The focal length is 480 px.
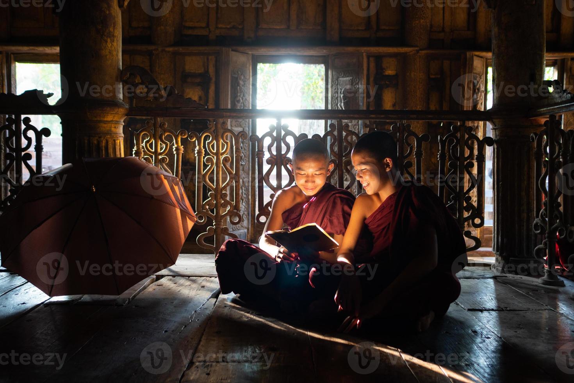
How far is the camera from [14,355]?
2.16m

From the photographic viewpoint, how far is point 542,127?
386 centimetres

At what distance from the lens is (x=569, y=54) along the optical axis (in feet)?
26.1

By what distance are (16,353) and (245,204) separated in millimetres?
6315

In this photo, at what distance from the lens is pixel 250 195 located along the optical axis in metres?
8.46

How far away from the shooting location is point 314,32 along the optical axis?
812cm

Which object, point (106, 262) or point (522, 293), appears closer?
point (106, 262)

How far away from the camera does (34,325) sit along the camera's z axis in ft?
8.42

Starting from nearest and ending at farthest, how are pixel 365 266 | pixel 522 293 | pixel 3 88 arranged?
pixel 365 266
pixel 522 293
pixel 3 88

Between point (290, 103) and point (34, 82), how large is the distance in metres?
14.9

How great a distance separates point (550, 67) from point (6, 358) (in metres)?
9.05

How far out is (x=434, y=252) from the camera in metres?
2.53

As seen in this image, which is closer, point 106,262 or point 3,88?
point 106,262

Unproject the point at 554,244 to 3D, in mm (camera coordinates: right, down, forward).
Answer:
(2023, 401, 3598)

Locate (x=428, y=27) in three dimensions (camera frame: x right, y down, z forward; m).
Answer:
(2.39, -2.76, 8.00)

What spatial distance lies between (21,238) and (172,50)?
5850 millimetres

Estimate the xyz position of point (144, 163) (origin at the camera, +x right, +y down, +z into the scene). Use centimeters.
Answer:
(-93, -18, 311)

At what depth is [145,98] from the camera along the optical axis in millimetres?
4004

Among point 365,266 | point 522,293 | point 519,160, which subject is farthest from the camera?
point 519,160

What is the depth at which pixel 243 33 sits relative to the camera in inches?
317

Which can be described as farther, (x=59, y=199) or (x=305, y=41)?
(x=305, y=41)

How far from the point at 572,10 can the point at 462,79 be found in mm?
2212

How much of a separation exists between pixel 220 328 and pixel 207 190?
570 centimetres
